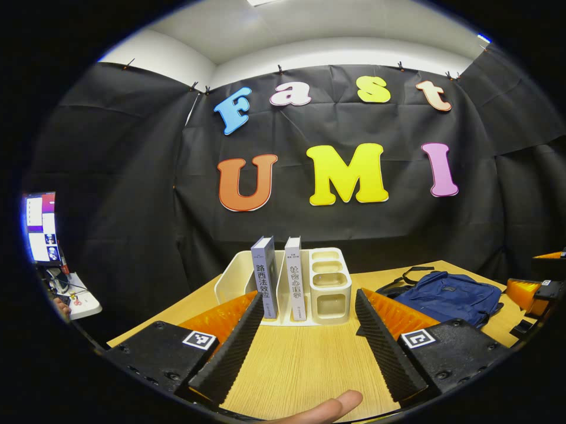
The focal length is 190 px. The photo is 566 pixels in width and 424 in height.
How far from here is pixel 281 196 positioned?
82.2cm

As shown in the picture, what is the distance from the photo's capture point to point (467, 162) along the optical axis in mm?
498

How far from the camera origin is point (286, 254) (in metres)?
0.416

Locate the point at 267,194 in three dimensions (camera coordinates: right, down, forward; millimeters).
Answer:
(-69, -88, 833)

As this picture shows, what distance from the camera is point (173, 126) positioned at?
86.0 cm

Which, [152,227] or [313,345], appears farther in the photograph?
[152,227]

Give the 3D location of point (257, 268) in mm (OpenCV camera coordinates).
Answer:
(-65, 151, 425)

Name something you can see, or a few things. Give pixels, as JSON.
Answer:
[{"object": "glowing computer screen", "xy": [42, 227]}, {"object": "white ceiling light panel", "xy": [262, 0]}, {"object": "pale wooden tabletop", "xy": [308, 359]}]

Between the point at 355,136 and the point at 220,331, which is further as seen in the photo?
the point at 355,136

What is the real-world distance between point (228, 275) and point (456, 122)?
121.3 centimetres

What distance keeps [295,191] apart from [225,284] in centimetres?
52.5

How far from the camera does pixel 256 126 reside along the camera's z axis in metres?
0.878

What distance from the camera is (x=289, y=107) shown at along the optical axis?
0.843m

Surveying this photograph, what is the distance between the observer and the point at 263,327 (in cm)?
39.3

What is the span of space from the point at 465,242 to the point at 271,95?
133.4cm

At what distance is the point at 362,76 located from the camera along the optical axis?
745 millimetres

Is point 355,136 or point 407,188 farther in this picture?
point 355,136

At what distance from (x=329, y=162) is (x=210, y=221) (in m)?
0.643
